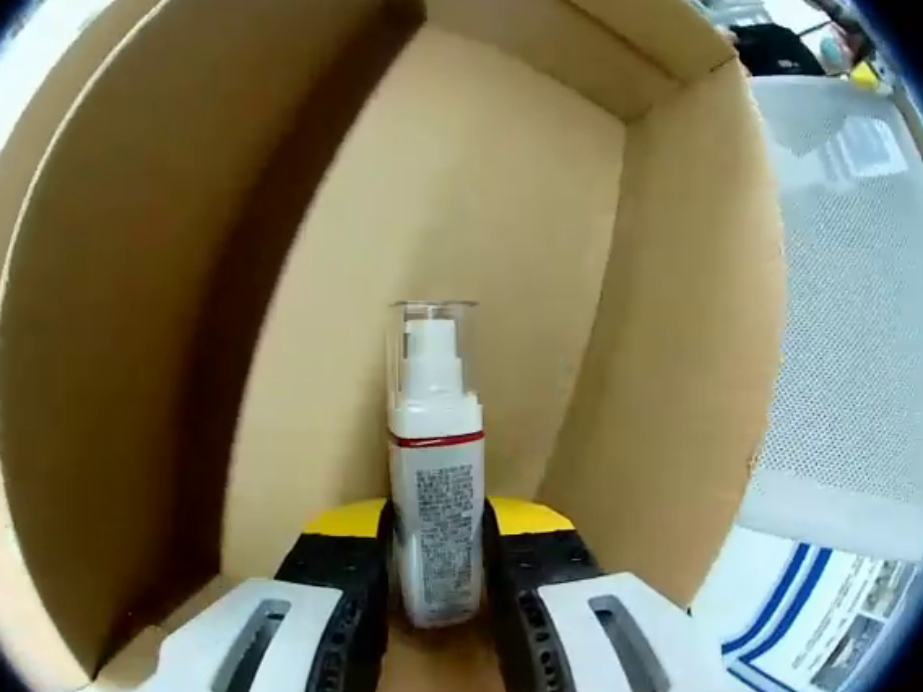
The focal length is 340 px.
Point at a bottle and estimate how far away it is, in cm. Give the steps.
Location: (436, 457)
Endpoints: (390, 464), (483, 464)
Size in the image = 483 - 390 = 93 px
Actual size: about 2.9 cm
Distance from the camera = focal length * actual size / size in the image = 340 * 2.9 / 93 = 10.6 cm
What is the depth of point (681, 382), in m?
0.085
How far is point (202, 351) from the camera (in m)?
0.104
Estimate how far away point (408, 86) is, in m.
0.117
